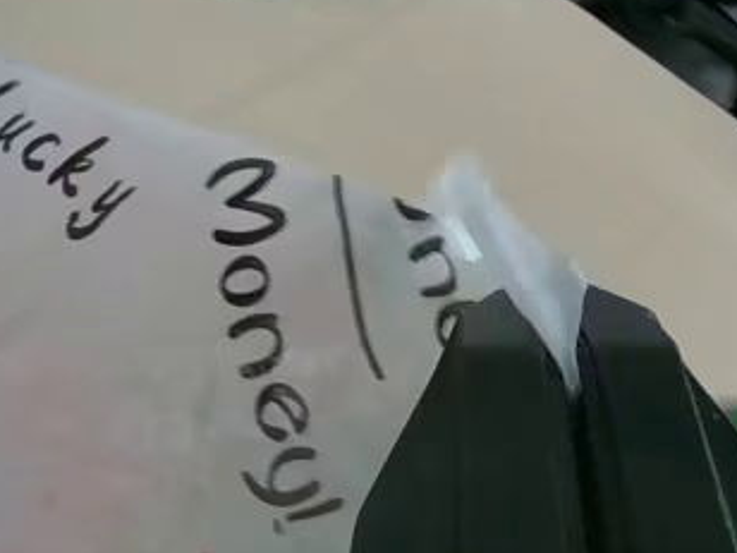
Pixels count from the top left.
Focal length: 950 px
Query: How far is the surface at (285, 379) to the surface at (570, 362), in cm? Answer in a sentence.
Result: From the surface at (285, 379) to the surface at (570, 362) it is 3.6 centimetres.
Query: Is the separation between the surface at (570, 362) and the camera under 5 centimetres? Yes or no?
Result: no
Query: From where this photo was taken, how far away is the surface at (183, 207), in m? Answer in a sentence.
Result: Along the camera's viewing axis, the surface at (183, 207) is 0.117 metres out.
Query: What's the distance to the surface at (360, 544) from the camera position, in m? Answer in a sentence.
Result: Looking through the camera, the surface at (360, 544) is about 0.065 metres away.
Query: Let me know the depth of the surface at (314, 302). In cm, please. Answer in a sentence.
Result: From where the picture was taken, the surface at (314, 302) is about 10.5 centimetres away.
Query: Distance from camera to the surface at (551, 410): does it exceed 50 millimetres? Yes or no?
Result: yes
